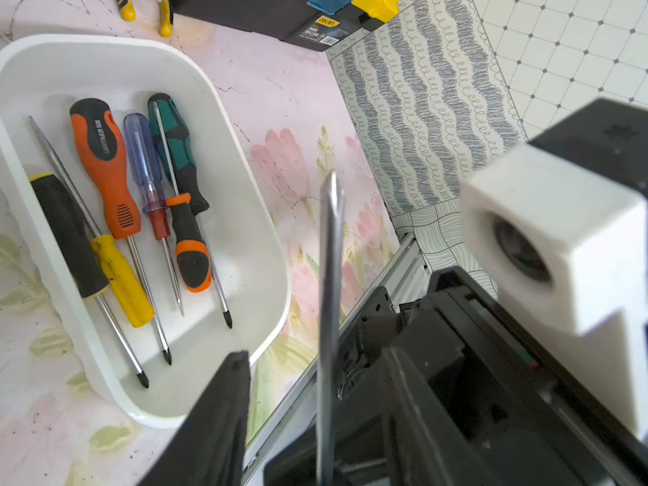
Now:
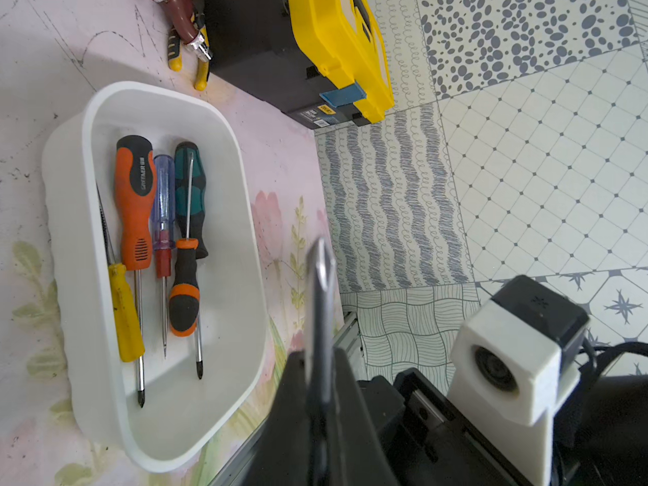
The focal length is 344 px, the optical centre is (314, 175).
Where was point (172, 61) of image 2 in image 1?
[123, 11]
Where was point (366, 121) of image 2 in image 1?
[378, 22]
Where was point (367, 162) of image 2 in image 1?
[393, 71]
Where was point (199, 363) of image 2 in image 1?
[226, 313]
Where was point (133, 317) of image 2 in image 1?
[134, 284]
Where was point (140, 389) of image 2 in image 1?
[163, 349]
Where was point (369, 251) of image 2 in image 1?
[414, 167]
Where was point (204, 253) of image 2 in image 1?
[204, 205]
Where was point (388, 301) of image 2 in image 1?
[445, 214]
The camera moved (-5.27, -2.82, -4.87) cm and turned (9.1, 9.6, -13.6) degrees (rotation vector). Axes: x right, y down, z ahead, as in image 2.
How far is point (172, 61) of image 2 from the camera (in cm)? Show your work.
Same point in image 1: (123, 11)
Lens distortion: small, but non-square pixels can throw off triangulation
Estimated depth ≈ 37.2 cm
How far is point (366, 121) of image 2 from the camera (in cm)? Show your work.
Same point in image 1: (378, 22)
Lens distortion: small, but non-square pixels can throw off triangulation
Estimated depth ≈ 67.1 cm
